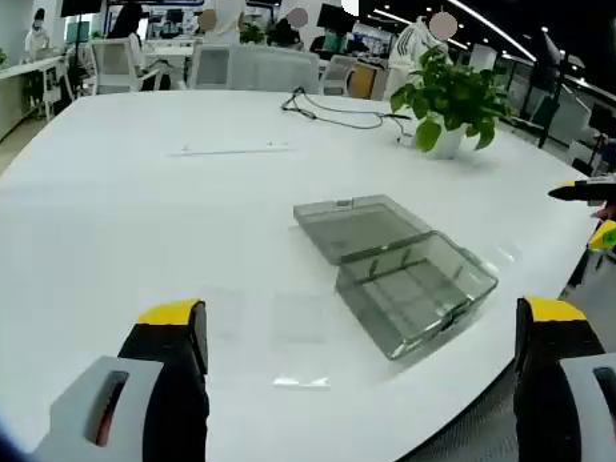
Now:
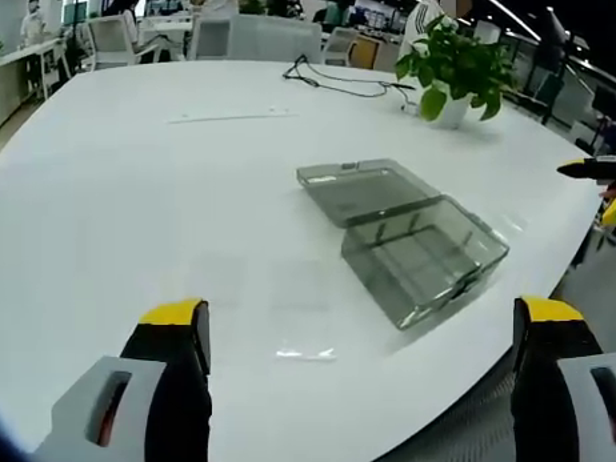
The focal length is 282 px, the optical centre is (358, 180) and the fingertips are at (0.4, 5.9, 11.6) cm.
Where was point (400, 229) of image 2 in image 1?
[393, 264]
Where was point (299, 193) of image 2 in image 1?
[295, 231]
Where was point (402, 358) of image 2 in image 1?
[392, 387]
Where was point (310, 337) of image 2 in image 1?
[305, 366]
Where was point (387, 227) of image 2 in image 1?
[379, 262]
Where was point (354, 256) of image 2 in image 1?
[347, 291]
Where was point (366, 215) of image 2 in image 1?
[359, 252]
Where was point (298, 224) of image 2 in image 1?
[293, 260]
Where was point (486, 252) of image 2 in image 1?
[476, 284]
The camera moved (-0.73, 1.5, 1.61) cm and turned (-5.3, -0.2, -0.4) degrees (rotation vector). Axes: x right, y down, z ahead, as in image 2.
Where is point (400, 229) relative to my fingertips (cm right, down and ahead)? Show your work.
Same point in image 1: (393, 264)
Lens distortion: small
Corrected for the turn = (393, 264) rotated by (5.3, 0.2, 0.4) degrees = (393, 237)
Shift in y = 237 - 229 = 8 px, too small to triangulate
Depth by eye ~ 33.3 cm
Right of the camera = (x - centre x) * depth / focal length = (400 - 358) * 33.3 / 282 = 5.0 cm
Down from the camera = (y - centre y) * depth / focal length = (229 - 180) * 33.3 / 282 = 5.8 cm
Offset = (right, down, depth) - fingertips = (5.0, 5.8, 33.3) - (0.4, 5.9, 11.6) = (4.6, -0.1, 21.7) cm
Would closing now pinch that exact spot? no
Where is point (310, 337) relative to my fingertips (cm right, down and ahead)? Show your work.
Same point in image 1: (305, 366)
Lens distortion: too large to triangulate
Depth by eye ~ 20.2 cm
Right of the camera ~ -3.9 cm
Down from the camera ~ 12.8 cm
Offset = (right, down, depth) - fingertips = (-3.9, 12.8, 20.2) - (0.4, 5.9, 11.6) = (-4.3, 6.9, 8.6) cm
Would closing now pinch that exact spot? no
